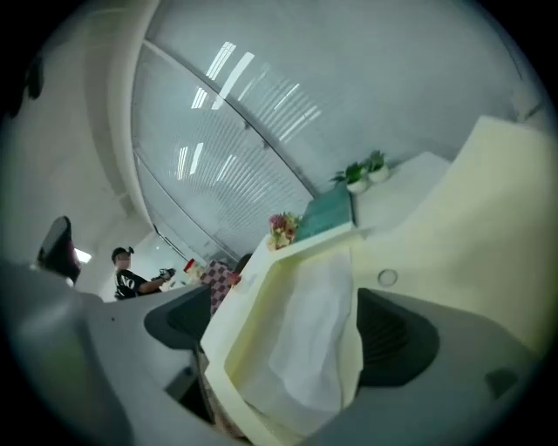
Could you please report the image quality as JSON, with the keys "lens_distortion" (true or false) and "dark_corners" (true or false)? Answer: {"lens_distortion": true, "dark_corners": true}
If I'm looking through this camera, how far away is the point near column 328, row 213? Answer: 13.3 inches
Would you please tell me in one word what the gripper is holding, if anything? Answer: Nothing
I'd like the distance from the camera to the spot at pixel column 345, row 135. Answer: 13.2 inches
What distance separates the spot at pixel column 205, row 109 from the camera? Answer: 16.7 inches
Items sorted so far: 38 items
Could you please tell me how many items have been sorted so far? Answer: 38 items so far
For this image, is the small green plant near column 357, row 172 less than 20 inches away from the camera? Yes or no? Answer: yes
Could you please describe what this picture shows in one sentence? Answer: A wide-angle view from a gripper shows a pale tabletop with a white sheet or cloth in a shallow pale-yellow area, a teal item, potted plants and flowers beside a glass partition, and a person in dark clothing in the background.
